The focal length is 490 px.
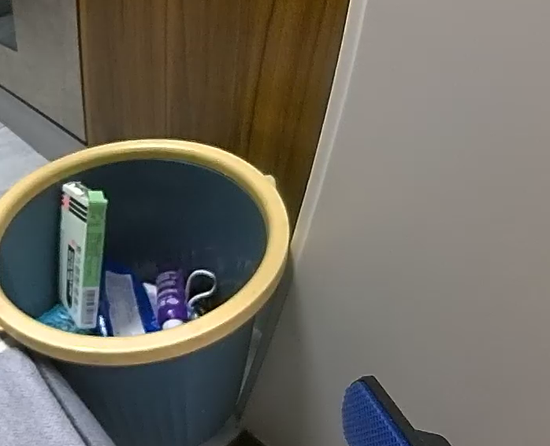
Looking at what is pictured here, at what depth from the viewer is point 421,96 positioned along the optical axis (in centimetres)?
25.1

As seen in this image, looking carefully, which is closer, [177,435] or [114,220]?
[177,435]

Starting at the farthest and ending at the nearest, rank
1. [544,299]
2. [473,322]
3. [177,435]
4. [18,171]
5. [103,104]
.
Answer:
[18,171], [103,104], [177,435], [473,322], [544,299]

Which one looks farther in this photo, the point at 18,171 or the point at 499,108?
the point at 18,171

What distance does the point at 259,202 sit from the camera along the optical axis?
41.5cm

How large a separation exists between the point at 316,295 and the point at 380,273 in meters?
0.07

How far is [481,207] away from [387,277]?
0.293 ft

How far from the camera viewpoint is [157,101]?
21.87 inches

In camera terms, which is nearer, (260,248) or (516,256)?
(516,256)

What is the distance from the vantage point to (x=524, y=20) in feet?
0.64

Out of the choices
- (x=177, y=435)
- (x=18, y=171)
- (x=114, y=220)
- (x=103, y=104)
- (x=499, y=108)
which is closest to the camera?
(x=499, y=108)

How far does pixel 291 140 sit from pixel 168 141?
0.12 m

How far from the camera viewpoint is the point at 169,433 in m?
0.43

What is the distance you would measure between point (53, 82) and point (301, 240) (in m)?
0.55

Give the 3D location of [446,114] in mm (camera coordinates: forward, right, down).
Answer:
(246, 94, -58)

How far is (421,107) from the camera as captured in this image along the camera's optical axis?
254 millimetres

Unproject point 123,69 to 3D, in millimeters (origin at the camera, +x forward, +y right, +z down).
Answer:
(567, -182, -196)

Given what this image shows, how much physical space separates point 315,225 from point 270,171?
6.60 inches

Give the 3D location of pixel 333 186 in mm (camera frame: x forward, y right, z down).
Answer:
(317, 39, -24)

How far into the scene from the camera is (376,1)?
0.781 feet

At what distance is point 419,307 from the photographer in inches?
12.39

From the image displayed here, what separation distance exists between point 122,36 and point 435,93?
0.42 metres

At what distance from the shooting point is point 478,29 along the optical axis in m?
0.21
